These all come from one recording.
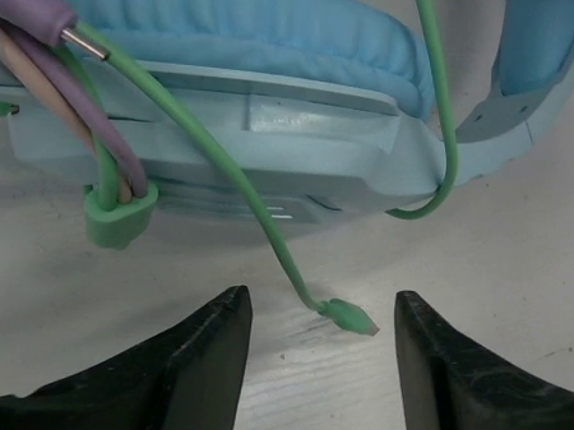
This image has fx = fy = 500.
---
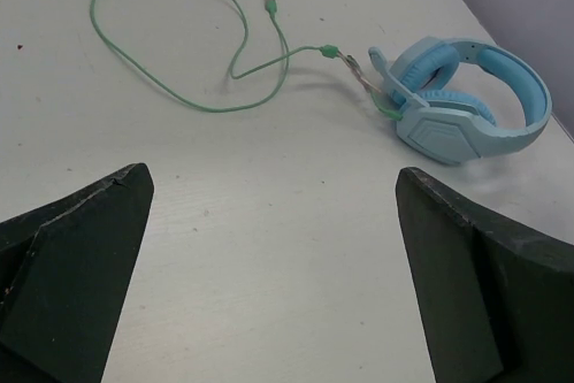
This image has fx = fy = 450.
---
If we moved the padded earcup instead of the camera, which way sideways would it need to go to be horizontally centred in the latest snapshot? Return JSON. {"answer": "left"}
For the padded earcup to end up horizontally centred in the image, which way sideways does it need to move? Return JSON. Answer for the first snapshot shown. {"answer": "right"}
